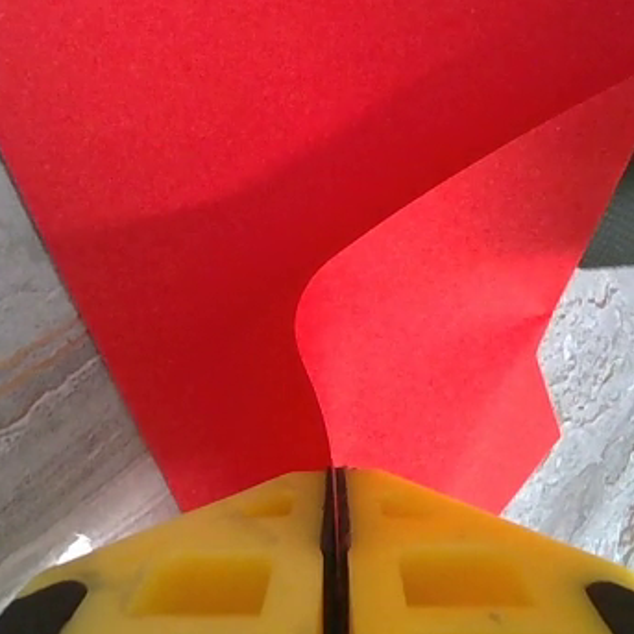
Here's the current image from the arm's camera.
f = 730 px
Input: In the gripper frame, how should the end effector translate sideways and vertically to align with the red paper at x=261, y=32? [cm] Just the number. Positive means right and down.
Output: (-1.2, -5.1)
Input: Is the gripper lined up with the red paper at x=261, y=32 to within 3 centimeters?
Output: no
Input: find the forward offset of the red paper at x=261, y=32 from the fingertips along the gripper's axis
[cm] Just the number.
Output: 5.0
